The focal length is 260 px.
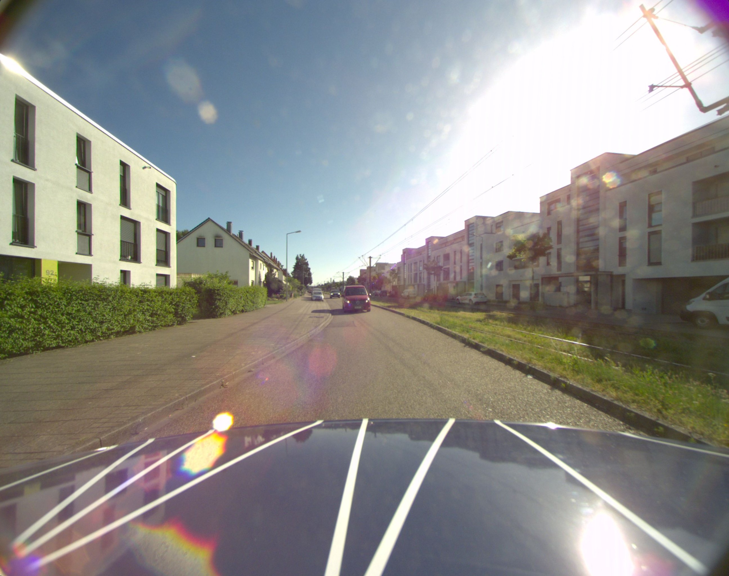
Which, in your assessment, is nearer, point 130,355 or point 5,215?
point 130,355

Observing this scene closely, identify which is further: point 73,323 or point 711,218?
point 711,218

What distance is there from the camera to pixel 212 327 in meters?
10.4

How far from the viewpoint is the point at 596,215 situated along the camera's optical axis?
80.9 feet

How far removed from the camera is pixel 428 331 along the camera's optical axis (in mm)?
9892

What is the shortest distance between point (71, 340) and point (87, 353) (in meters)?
0.54

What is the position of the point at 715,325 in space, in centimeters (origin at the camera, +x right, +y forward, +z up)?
(1421, 1040, -141)

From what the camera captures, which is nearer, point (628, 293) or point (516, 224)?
point (628, 293)

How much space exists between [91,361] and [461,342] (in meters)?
8.86

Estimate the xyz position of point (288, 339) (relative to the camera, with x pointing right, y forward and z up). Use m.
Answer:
(-2.48, 8.27, -1.57)

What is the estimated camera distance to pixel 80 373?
15.5 ft

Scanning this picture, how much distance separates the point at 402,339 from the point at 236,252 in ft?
105

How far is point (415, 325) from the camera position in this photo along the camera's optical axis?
456 inches

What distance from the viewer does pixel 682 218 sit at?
17030mm

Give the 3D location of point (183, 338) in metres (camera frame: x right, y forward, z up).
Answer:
(-5.71, 8.03, -1.50)

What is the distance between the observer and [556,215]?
2638 cm

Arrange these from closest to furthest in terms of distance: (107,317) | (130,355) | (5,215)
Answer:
(130,355) → (107,317) → (5,215)

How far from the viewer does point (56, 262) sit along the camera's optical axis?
10.1m

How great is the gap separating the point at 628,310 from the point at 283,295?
1441 inches

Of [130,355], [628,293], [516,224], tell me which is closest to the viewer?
[130,355]

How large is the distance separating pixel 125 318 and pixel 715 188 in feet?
105

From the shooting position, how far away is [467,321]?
43.2ft

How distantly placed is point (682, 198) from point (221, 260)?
43358 mm
